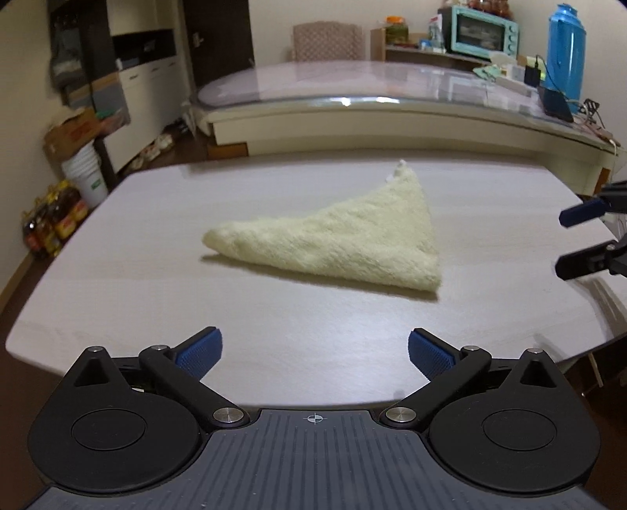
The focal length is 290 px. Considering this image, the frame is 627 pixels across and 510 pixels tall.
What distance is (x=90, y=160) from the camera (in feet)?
5.118

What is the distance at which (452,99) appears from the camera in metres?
0.399

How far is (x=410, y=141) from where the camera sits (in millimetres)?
437

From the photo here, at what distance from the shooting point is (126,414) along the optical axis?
0.049 meters

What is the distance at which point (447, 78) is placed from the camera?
0.615 meters

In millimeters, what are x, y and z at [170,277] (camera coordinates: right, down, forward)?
(-136, 19, 254)

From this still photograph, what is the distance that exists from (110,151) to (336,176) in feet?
7.338

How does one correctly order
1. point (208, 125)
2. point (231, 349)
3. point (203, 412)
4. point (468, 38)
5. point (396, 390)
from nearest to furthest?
point (203, 412) < point (396, 390) < point (231, 349) < point (208, 125) < point (468, 38)

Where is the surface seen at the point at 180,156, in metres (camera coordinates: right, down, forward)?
(-1.124, -0.853, 2.192)

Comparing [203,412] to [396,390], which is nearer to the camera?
[203,412]

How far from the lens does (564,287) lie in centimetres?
21.1

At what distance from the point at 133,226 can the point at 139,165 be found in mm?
2245

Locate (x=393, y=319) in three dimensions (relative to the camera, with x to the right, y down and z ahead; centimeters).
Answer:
(5.9, 4.5, 20.9)

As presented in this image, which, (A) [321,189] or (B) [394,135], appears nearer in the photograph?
(A) [321,189]

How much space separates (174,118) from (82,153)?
1.430m

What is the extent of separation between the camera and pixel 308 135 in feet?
1.424

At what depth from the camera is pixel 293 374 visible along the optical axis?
181 millimetres

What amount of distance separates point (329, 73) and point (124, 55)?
2.639 m

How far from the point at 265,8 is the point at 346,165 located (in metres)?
1.669

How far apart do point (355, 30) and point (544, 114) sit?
1356 millimetres

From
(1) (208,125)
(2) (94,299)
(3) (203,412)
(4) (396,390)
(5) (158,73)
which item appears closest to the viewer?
(3) (203,412)

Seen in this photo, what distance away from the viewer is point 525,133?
0.396 meters
